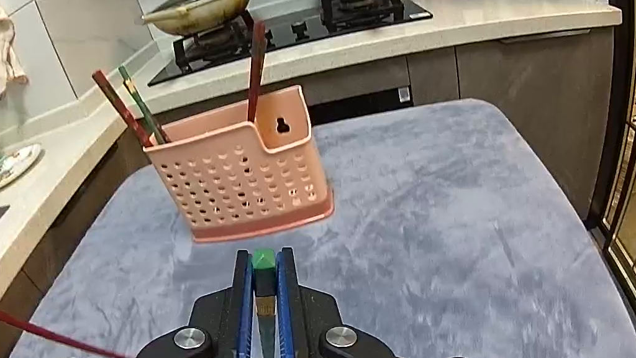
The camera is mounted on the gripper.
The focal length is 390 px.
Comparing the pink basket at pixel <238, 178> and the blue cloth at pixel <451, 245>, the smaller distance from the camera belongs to the blue cloth.
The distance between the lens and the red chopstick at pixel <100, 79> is 38.5 centimetres.
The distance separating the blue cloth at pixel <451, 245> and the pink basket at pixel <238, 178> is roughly 24.0 centimetres.
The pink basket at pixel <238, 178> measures 18.0 centimetres across.
